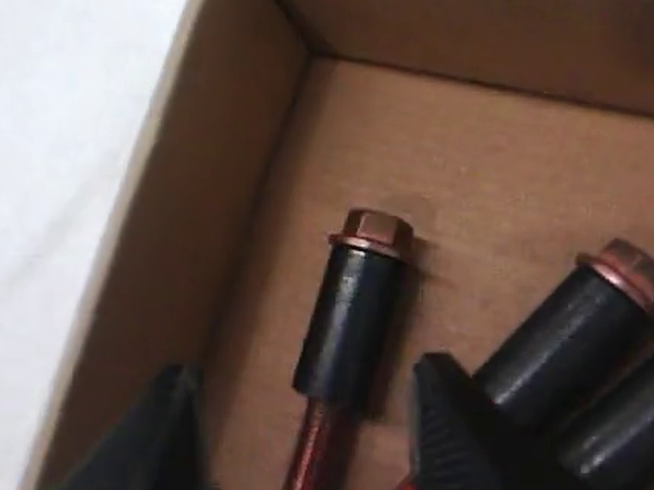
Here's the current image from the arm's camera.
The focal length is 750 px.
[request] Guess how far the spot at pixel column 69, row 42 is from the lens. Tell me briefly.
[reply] Depth: 8.8in.
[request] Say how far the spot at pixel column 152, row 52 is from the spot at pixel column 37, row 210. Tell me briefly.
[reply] Close to 2.2in.
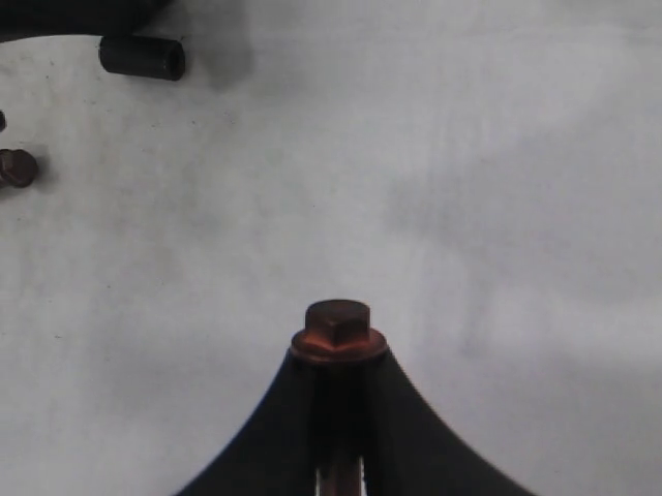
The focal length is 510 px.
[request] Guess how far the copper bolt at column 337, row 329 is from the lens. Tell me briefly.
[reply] Depth: 3.8in.
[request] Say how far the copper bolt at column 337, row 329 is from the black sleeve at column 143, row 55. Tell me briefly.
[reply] Close to 7.1in.
